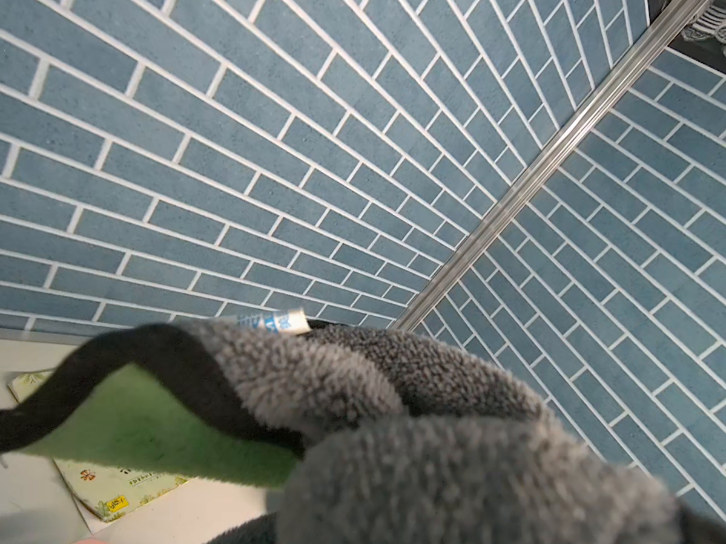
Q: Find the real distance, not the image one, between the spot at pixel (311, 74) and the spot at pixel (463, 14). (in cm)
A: 21.4cm.
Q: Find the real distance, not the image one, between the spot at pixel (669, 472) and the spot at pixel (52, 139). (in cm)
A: 88.9cm.
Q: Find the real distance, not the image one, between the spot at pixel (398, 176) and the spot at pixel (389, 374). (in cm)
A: 61.4cm.
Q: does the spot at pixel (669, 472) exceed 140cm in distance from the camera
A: No.
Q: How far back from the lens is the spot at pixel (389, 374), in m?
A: 0.073m.
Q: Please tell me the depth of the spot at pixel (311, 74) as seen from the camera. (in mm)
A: 500mm.
